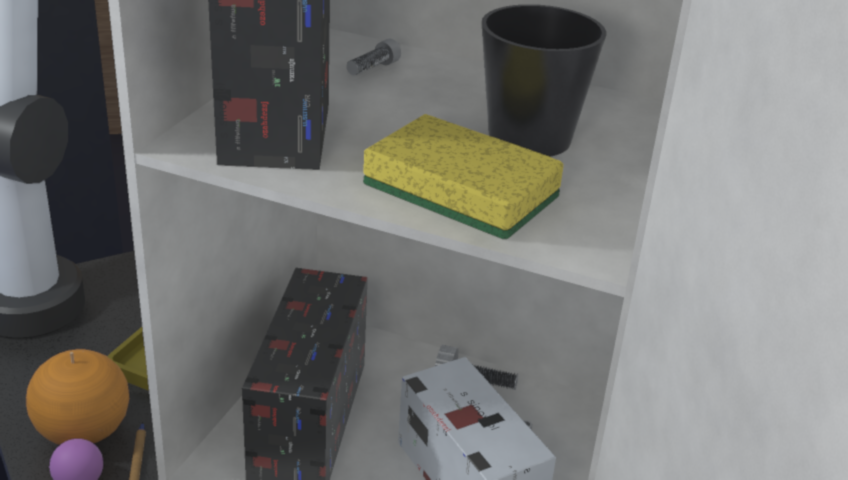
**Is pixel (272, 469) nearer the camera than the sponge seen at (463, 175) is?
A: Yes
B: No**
B

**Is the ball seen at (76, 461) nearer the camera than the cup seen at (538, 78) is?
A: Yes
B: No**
B

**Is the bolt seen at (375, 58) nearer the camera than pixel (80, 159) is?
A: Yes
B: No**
A

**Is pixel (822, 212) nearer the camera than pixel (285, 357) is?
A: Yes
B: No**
A

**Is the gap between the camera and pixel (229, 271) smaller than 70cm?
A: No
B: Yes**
A

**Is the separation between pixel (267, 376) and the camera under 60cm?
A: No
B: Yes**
A

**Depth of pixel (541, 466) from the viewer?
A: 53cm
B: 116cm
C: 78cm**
C

